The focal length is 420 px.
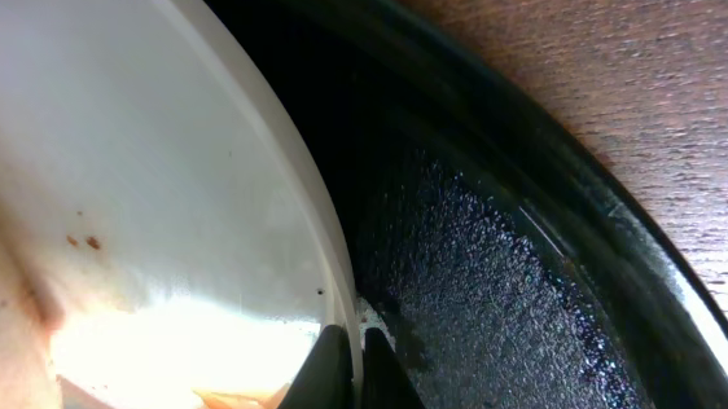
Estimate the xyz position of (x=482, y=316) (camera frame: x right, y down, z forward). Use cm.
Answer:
(2.7, 2.5, 9.6)

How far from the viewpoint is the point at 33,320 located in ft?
0.403

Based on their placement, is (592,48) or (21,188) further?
(21,188)

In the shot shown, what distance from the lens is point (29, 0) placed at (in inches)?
3.01

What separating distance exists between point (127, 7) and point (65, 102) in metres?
0.028

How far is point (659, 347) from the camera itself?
0.085 meters

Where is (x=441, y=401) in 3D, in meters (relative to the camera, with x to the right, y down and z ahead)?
(0.020, 0.051, 0.110)

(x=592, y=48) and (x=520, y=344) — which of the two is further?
(x=520, y=344)

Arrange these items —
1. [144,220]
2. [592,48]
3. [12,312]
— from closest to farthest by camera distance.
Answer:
1. [592,48]
2. [144,220]
3. [12,312]

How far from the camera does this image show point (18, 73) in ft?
0.279

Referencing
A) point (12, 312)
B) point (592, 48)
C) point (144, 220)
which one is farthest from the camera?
point (12, 312)

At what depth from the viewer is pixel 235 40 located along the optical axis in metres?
0.079

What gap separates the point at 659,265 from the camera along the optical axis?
0.080 m

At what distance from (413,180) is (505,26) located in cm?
3.3

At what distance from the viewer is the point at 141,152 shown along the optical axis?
0.284 ft

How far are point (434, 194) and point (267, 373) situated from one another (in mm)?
64

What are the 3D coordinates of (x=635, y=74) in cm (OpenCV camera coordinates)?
(4.8, -2.3, 7.4)

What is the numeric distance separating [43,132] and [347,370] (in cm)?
8.4

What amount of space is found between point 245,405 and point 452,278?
2.69 inches

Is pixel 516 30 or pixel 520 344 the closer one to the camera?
pixel 516 30

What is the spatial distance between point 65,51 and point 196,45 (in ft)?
0.096

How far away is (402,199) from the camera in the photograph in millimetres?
89

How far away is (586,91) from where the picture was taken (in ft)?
0.254
